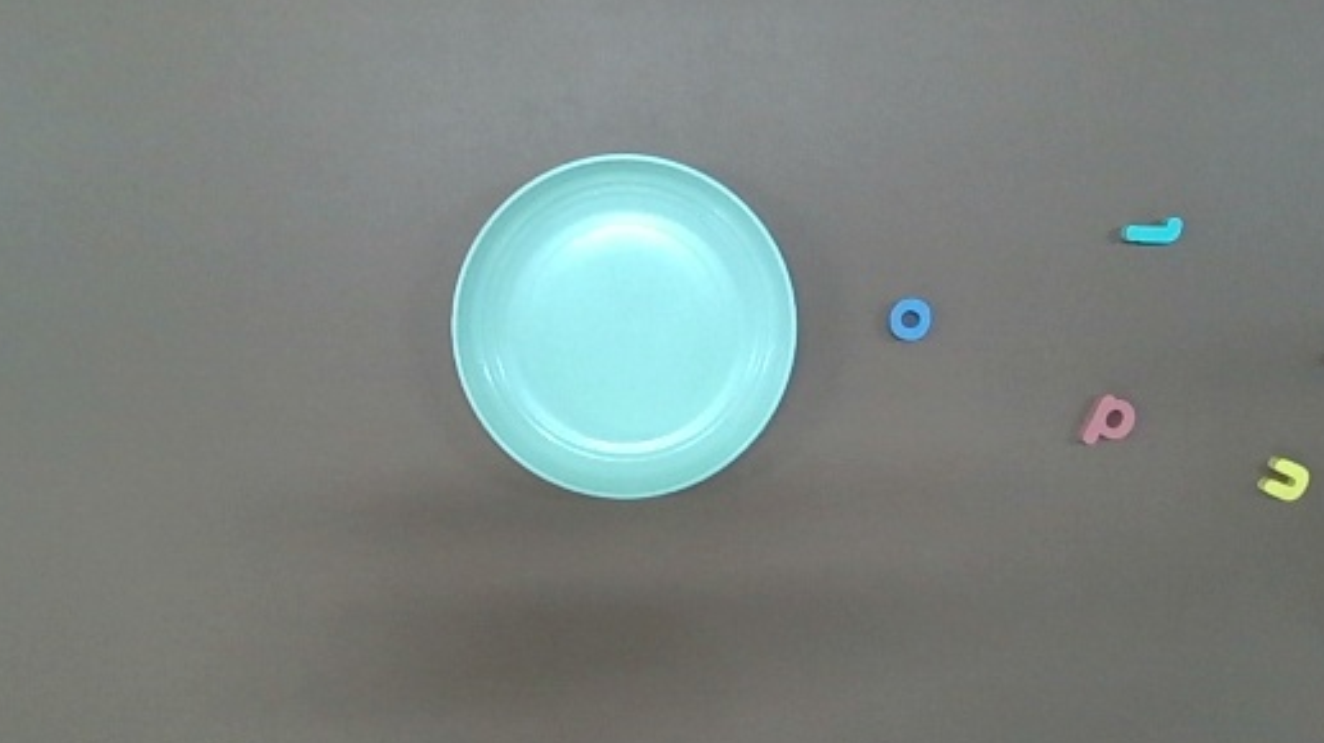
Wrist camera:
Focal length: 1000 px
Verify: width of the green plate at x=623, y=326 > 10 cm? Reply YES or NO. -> YES
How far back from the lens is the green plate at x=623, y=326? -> From the viewpoint of this photo, the green plate at x=623, y=326 is 58.5 cm away.
